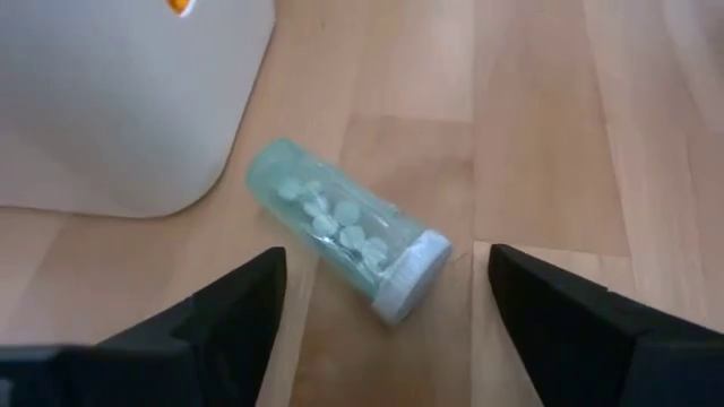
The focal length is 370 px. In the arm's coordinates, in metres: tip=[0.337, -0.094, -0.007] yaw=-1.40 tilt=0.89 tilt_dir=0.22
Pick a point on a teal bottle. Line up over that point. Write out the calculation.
Teal bottle: pixel (344, 236)
Spot straight below the gripper: (396, 266)
Gap right in the picture ≈ -0.014 m
Gap up in the picture ≈ 0.006 m
Picture right, in the arm's axes = (cos(yaw), sin(yaw)) = (cos(-1.40), sin(-1.40)) = (0.170, -0.985)
Picture up, in the arm's axes = (-sin(yaw), cos(yaw)) = (0.985, 0.170)
Move = gap right * picture right + gap up * picture up = -0.014 * (0.170, -0.985) + 0.006 * (0.985, 0.170) = (0.004, 0.015) m
New position = tip + move = (0.337, -0.094) + (0.004, 0.015) = (0.341, -0.079) m
Distance to move = sqrt(0.004^2 + 0.015^2) = 0.016 m
Lined up before the move (within 0.02 m)? 0.016 < 0.02, so yes
